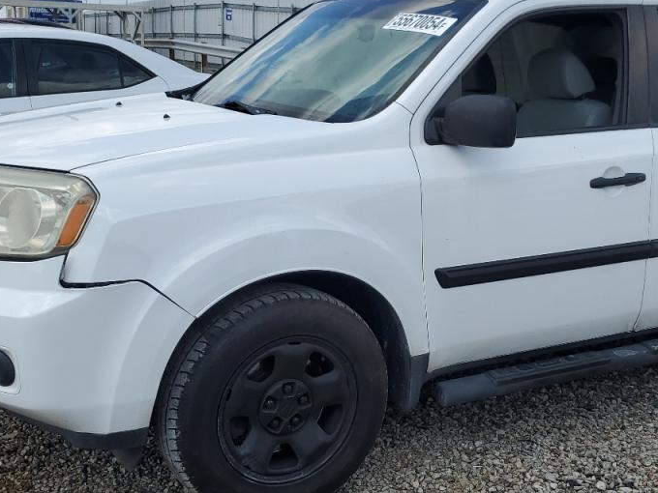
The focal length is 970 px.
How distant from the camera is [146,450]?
157 inches

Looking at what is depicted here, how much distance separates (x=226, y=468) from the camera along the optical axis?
3179 millimetres

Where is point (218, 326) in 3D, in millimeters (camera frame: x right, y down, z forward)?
(-344, 252, 3101)

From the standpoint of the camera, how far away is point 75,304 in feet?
9.59

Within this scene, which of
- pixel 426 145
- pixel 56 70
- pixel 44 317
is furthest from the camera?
pixel 56 70

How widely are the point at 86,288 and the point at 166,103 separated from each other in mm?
1414

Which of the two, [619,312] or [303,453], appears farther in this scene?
[619,312]

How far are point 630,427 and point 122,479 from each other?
2121mm

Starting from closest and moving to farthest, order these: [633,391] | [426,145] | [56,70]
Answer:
[426,145] → [633,391] → [56,70]

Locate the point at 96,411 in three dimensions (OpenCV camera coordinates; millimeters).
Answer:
(-698, 500, 3011)

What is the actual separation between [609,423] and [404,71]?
1.80 metres

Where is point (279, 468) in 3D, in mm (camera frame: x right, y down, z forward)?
(-167, 753, 3309)

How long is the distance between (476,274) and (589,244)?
1.77 feet

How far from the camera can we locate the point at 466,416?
14.0ft

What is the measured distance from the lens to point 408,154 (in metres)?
3.41

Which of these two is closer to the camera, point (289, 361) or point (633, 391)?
point (289, 361)

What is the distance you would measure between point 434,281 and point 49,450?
1644 millimetres

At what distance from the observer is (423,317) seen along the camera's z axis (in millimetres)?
3470

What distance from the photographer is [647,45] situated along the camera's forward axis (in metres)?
3.94

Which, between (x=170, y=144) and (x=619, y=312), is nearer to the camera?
(x=170, y=144)

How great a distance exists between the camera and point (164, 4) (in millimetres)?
39791

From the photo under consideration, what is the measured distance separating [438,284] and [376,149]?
1.75 ft

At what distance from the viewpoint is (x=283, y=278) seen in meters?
3.27
